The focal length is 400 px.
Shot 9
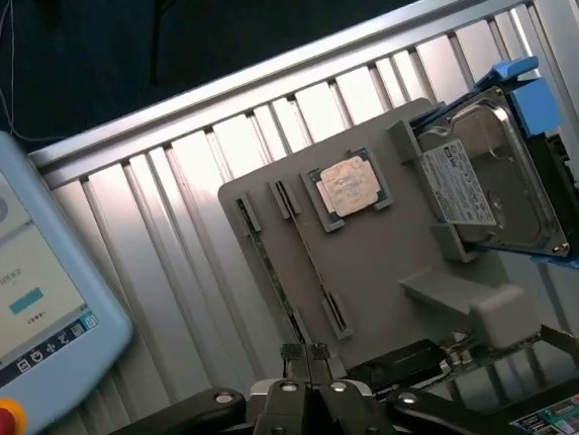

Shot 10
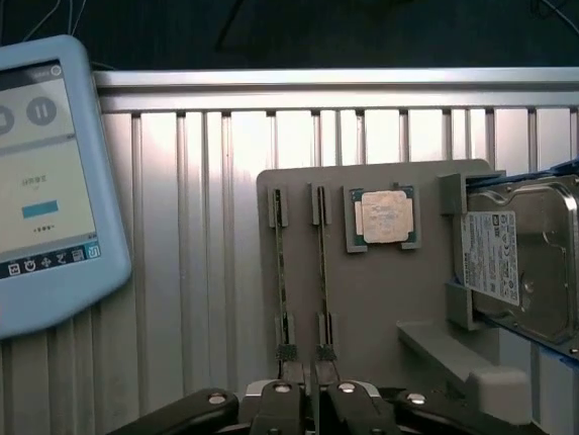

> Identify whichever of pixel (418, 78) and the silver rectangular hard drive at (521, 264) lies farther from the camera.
pixel (418, 78)
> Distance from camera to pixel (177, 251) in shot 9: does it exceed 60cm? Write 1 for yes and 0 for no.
0
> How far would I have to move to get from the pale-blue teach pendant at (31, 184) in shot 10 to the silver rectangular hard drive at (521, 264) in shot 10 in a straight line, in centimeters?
36.6cm
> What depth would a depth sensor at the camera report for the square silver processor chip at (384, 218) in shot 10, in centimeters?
33.8cm
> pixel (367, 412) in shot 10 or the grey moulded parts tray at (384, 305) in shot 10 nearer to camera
pixel (367, 412) in shot 10
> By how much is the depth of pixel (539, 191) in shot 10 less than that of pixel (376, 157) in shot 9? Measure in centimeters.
12.0cm
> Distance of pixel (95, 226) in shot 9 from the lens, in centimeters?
34.9cm
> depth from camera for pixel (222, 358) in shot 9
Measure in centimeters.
35.3cm
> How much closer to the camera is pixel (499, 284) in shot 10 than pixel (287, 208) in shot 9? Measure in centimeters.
4.9cm
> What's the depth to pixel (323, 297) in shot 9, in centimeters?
35.0cm
